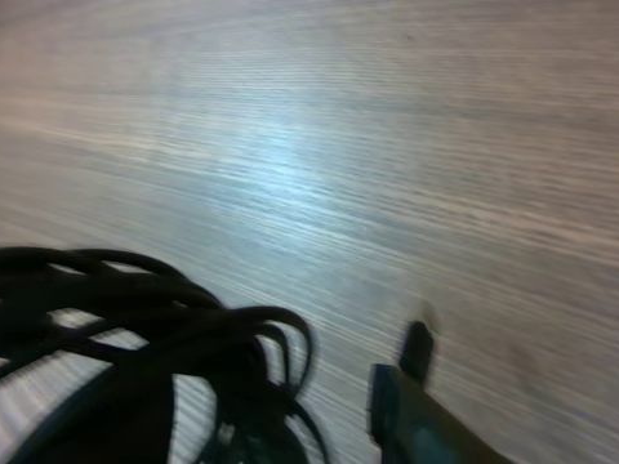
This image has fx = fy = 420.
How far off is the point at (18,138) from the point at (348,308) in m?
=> It comes to 0.403 meters.
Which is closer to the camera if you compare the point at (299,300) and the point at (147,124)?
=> Looks like the point at (299,300).
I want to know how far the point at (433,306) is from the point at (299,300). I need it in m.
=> approx 0.070 meters
